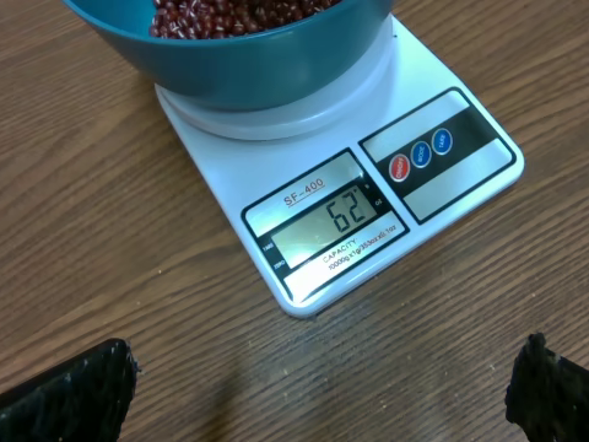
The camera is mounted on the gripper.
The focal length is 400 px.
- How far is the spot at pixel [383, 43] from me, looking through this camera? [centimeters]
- 21.7 cm.
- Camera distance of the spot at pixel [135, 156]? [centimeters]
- 25.6 cm.
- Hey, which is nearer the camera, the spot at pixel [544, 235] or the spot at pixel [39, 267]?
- The spot at pixel [544, 235].
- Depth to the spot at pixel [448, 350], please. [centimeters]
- 18.5 cm.
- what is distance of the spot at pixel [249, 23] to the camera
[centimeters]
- 22.0 cm.
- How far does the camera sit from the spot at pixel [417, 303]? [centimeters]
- 19.6 cm.
